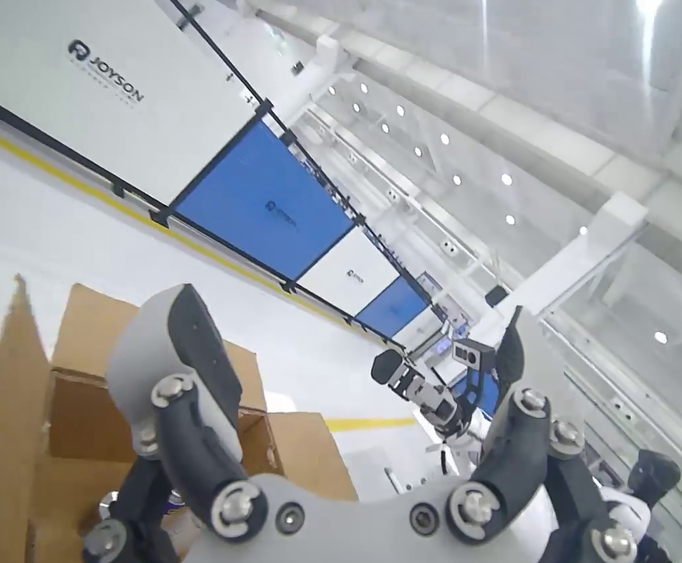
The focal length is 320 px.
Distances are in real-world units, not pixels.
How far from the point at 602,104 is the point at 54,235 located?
1067.8cm

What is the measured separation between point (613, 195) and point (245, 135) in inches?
335.96

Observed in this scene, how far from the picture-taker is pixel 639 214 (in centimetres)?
624.6

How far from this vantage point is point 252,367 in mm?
579

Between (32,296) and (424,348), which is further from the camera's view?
(424,348)

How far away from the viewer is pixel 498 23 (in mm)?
8231

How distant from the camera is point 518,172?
919.1 cm

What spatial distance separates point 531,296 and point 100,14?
8403 mm

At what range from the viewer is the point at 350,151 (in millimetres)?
12746

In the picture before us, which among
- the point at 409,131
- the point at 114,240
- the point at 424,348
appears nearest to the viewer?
the point at 114,240

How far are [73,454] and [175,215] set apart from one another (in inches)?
93.56

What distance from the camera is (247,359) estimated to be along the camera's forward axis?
58.5cm

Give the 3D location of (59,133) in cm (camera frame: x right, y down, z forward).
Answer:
(-161.2, -84.7, 183.3)

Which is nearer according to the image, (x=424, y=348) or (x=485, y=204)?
(x=424, y=348)

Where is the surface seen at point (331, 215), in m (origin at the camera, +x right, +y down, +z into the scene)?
(-0.090, -0.660, 3.232)

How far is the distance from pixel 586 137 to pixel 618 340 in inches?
275.50

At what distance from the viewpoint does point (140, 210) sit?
7.646 ft

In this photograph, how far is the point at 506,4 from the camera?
25.271 ft

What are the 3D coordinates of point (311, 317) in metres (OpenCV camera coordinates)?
(-0.333, 0.417, 3.691)

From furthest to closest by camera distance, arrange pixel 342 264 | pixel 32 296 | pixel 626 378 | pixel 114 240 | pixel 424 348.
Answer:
pixel 626 378 → pixel 424 348 → pixel 342 264 → pixel 114 240 → pixel 32 296

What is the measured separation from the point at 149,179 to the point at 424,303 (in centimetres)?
450.8

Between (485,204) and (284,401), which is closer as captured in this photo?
(284,401)

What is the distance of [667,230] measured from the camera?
20.455 feet
